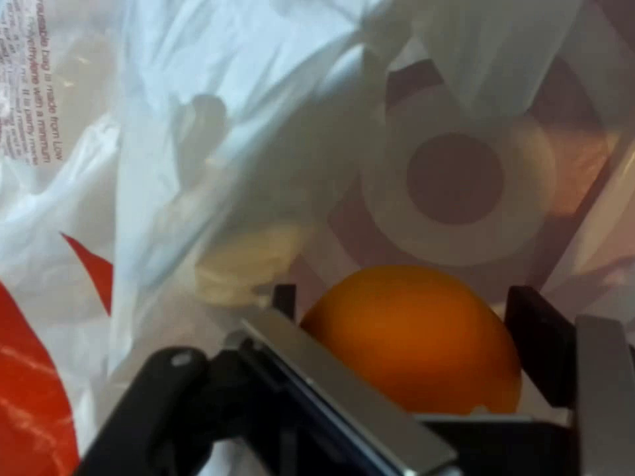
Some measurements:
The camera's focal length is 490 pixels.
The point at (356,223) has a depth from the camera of 240 millimetres.
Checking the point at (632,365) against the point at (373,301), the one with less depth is the point at (632,365).
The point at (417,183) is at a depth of 226 millimetres.
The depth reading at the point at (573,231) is 218 millimetres.
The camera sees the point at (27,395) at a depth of 154 millimetres.
